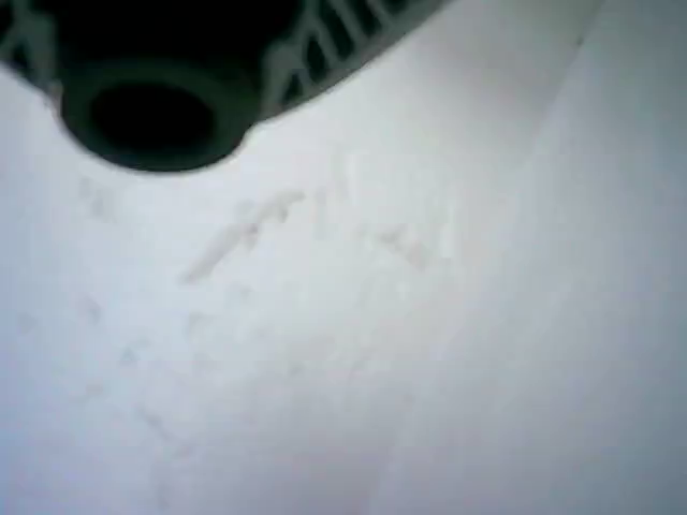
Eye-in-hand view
Input: Estimate the camera's range to the spot at pixel [290, 499]. Tell me briefly.
Output: 24.4 centimetres from the camera.
Input: distance from camera to the spot at pixel [32, 468]? Tell me briefly.
Output: 22.6 centimetres or so.
Input: What is the distance between the spot at pixel [32, 468] and the spot at pixel [290, 499], measured point to point? Tell me briefly.
Output: Around 12.2 centimetres, point to point.
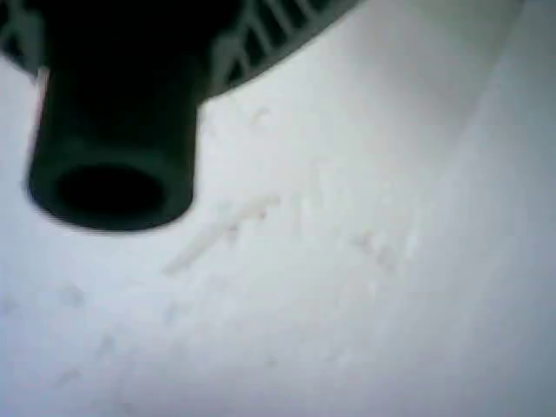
Input: Estimate the camera's range to the spot at pixel [360, 66]. Tell me briefly.
Output: 18.8 centimetres from the camera.
Input: distance from camera to the spot at pixel [420, 25]? Tell me briefly.
Output: 18.3 centimetres or so.
Input: What is the distance between the spot at pixel [360, 66] and the spot at pixel [244, 129], measured point to point? Tell me briefly.
Output: Around 6.4 centimetres, point to point.
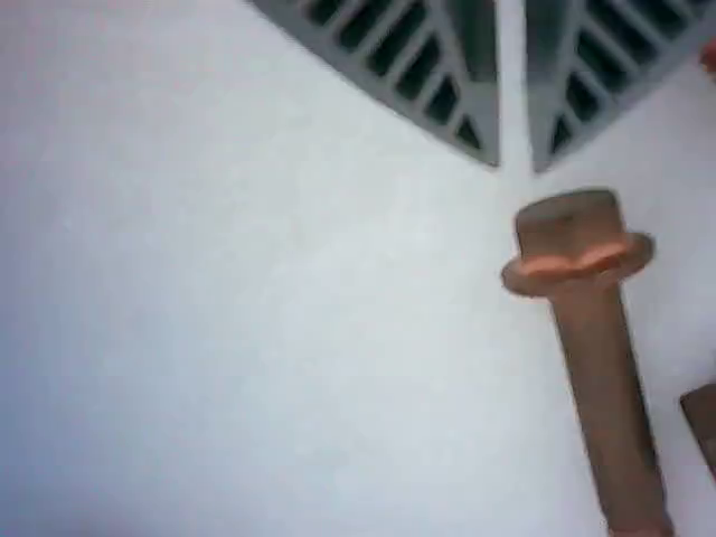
Input: Estimate the camera's range to the spot at pixel [713, 166]. Tell me briefly.
Output: 16.7 centimetres from the camera.
Input: distance from camera to the spot at pixel [158, 342]? Tell me briefly.
Output: 14.4 centimetres or so.
Input: What is the distance between the spot at pixel [158, 342] and the spot at pixel [713, 166], measured point to point? Tell me briefly.
Output: Around 18.4 centimetres, point to point.
